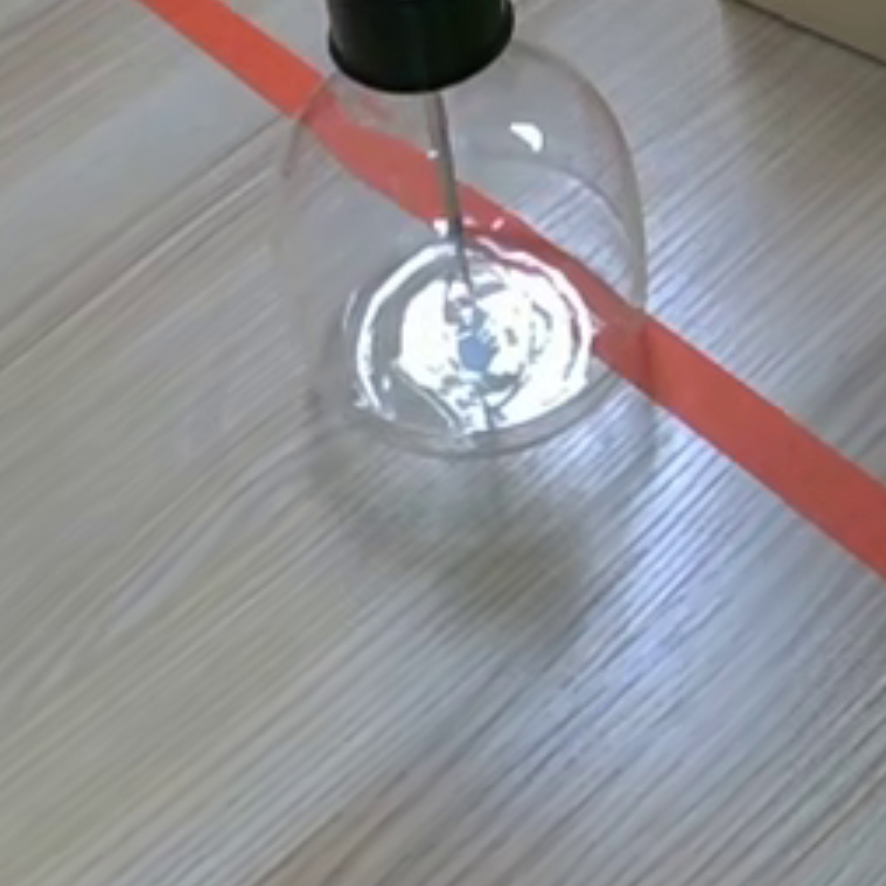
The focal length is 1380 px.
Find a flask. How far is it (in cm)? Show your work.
Pixel: (450, 295)
Endpoints: (292, 133), (621, 133)
Size in the image = 621 − 292 = 329 px
Actual size ≈ 7.9 cm
Distance = focal length × actual size ÷ size in the image = 1380 × 7.9 ÷ 329 = 33.1 cm
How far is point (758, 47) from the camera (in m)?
0.43
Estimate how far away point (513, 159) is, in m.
0.31
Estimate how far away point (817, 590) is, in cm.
32.7
